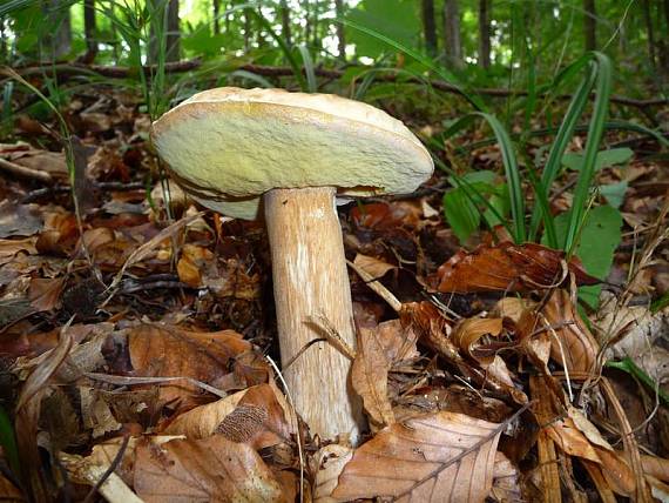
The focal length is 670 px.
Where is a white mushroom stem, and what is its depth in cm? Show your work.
Pixel: (313, 300)
Edges: (297, 189), (330, 436)
Apparent span = sqrt((330 - 297)^2 + (436 - 189)^2) = 249 px
Real span: about 10.8 cm
Distance = focal length * real span / apparent span = 670 * 10.8 / 249 = 29.1 cm
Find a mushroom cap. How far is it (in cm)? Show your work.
Pixel: (285, 146)
Edges: (151, 139), (428, 153)
Apparent span = sqrt((428 - 151)^2 + (153 - 139)^2) = 277 px
Real span: about 10.7 cm
Distance = focal length * real span / apparent span = 670 * 10.7 / 277 = 25.9 cm
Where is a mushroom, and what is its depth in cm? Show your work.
Pixel: (296, 210)
Edges: (264, 91), (356, 440)
Apparent span = sqrt((356 - 264)^2 + (440 - 91)^2) = 361 px
Real span: about 15.2 cm
Distance = focal length * real span / apparent span = 670 * 15.2 / 361 = 28.2 cm
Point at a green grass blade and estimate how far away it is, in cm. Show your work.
Pixel: (592, 148)
Edges: (568, 252), (608, 59)
Apparent span = sqrt((608 - 568)^2 + (252 - 59)^2) = 197 px
Real span: about 8.5 cm
Distance = focal length * real span / apparent span = 670 * 8.5 / 197 = 28.9 cm
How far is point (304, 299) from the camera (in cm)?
28.8
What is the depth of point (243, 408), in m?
0.263
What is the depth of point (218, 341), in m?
0.310
